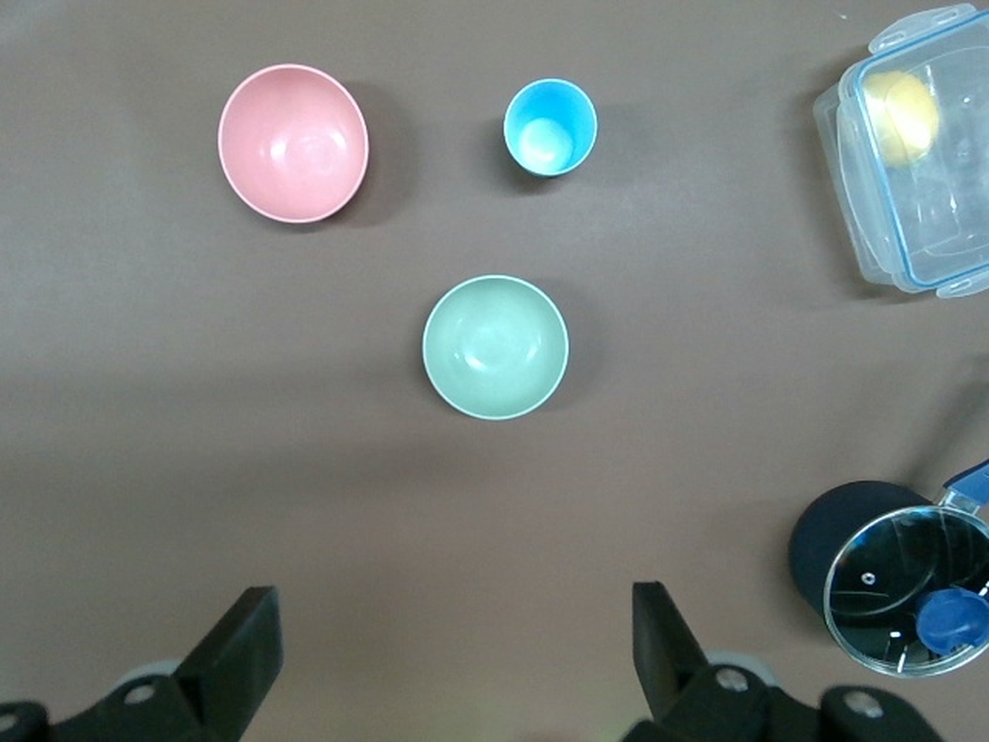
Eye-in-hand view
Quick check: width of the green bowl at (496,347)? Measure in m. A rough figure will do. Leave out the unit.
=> 0.14
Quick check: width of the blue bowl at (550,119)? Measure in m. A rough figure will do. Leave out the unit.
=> 0.08
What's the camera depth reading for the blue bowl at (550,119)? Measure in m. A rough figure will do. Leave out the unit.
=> 0.56
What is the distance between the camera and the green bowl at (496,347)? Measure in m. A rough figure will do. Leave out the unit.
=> 0.60
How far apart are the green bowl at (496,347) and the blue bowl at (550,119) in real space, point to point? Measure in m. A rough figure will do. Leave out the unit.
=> 0.22
